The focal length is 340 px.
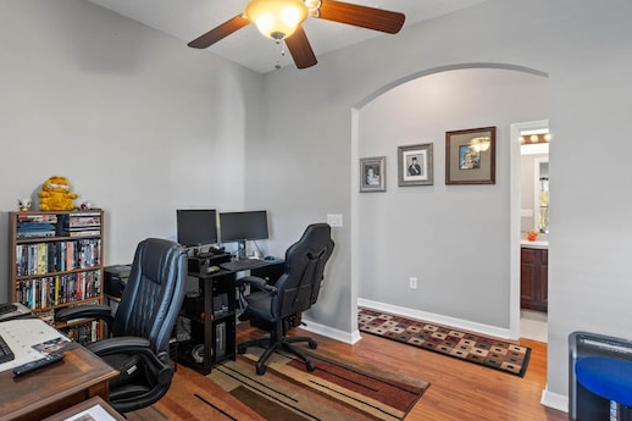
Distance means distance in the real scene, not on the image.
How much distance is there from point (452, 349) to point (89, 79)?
3899 millimetres

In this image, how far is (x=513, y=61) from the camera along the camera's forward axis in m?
2.52

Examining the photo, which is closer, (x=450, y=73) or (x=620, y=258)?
(x=620, y=258)

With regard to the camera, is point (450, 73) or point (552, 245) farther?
point (450, 73)

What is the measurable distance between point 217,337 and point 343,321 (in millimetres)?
1235

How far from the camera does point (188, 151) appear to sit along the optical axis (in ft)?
11.2

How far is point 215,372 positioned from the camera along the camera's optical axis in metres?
2.75

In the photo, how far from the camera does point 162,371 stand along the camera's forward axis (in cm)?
154

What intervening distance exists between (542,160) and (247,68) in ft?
13.5

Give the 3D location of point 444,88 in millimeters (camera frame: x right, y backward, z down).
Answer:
(1426, -3781, -1364)

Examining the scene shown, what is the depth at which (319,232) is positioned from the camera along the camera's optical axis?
278 cm

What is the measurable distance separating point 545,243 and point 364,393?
3.09 meters

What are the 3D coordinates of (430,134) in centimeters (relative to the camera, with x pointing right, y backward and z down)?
(130, -391, -87)

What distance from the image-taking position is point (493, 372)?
9.34ft

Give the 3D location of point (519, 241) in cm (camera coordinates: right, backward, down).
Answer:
(199, -345, 29)

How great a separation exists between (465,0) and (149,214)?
10.5ft

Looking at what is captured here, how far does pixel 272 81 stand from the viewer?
13.3ft

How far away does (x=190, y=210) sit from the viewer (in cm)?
322

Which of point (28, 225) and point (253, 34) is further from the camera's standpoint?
point (253, 34)

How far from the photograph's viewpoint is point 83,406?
3.43 feet

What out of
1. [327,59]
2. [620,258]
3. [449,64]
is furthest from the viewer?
[327,59]

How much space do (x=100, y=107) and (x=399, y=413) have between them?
3.19 metres

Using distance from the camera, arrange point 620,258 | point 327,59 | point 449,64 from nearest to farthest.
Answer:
point 620,258 < point 449,64 < point 327,59
